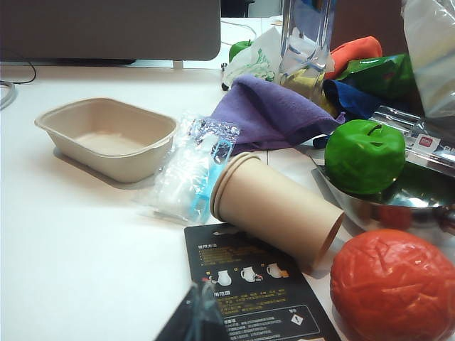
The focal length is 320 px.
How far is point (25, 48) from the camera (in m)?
0.763
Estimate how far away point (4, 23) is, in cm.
72.1
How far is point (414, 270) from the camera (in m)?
0.189
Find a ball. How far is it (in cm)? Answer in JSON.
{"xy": [394, 283], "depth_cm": 18.5}
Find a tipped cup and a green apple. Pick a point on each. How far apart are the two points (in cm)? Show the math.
Tipped cup: pixel (281, 209), depth ≈ 25.9 cm
Green apple: pixel (363, 154), depth ≈ 32.0 cm
Difference across the image ≈ 10.1 cm
Depth difference = 32.0 - 25.9 = 6.1 cm
Total distance = sqrt(difference across the image^2 + depth difference^2) = sqrt(10.1^2 + 6.1^2) = 11.8 cm
